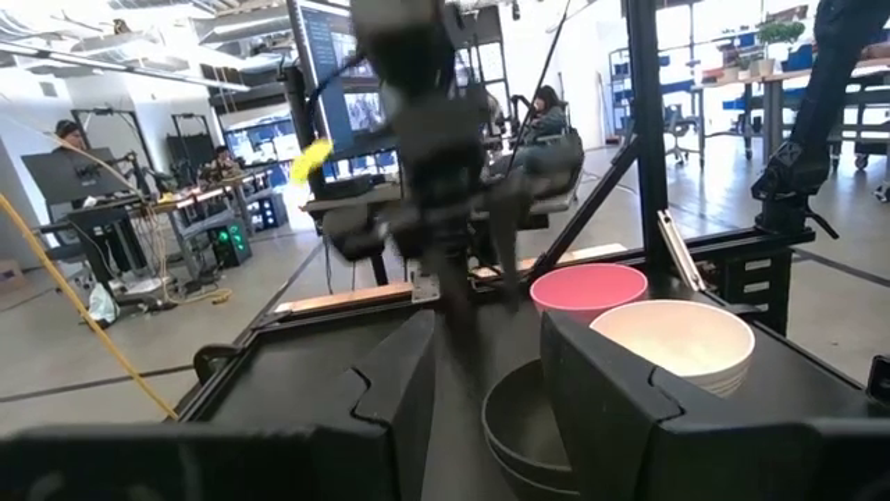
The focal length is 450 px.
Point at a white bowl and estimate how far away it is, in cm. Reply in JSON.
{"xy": [684, 334], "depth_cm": 49.2}
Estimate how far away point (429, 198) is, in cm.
30.9
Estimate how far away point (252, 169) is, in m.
5.452
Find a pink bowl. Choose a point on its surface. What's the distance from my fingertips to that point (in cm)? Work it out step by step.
Where the fingertips would meet: at (490, 333), depth ≈ 11.0 cm
Pink bowl: at (586, 290), depth ≈ 66.1 cm
Ahead = object depth - fingertip depth = 66.1 - 11.0 = 55.1 cm
Right of the fingertips ≈ 19.2 cm
Down from the fingertips ≈ 3.3 cm
Total distance = √(ahead² + right² + down²) = √(55.1² + 19.2² + 3.3²) = 58.4 cm
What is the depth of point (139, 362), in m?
3.097
